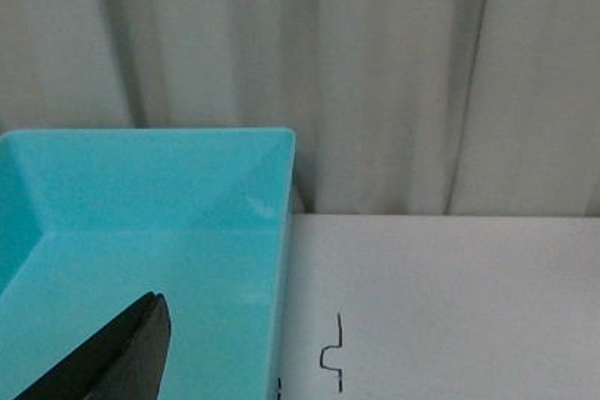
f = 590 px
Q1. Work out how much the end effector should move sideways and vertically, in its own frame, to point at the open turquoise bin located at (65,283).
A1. 23.3 centimeters to the left and 24.5 centimeters down

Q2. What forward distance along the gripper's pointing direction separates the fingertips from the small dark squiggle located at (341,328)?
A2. 24.9 centimeters

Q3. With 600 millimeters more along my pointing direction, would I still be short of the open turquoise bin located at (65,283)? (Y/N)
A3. N

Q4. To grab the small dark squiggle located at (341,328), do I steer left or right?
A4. Left

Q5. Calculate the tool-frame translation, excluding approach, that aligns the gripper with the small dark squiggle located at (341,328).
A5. 1.1 centimeters to the left and 25.4 centimeters down

